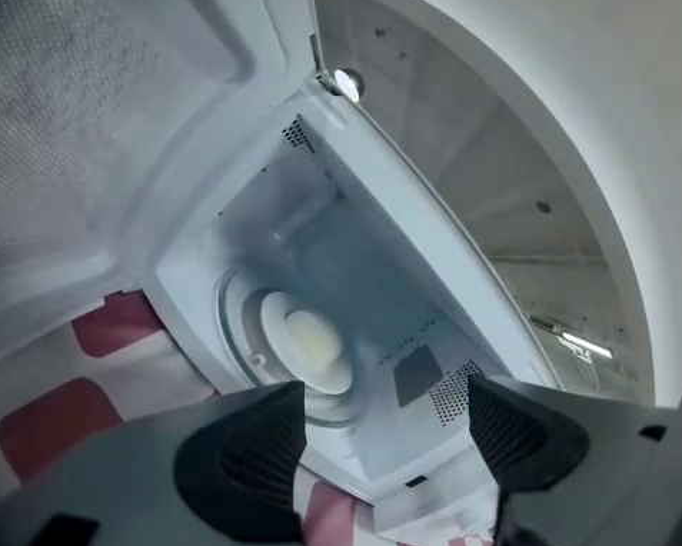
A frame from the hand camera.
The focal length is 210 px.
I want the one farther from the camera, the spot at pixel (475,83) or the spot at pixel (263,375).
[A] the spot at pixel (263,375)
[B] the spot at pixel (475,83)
[B] the spot at pixel (475,83)
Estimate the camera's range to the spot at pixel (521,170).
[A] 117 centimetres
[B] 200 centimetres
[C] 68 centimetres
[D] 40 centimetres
[B] 200 centimetres
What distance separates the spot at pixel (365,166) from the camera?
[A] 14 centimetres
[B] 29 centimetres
[A] 14 centimetres
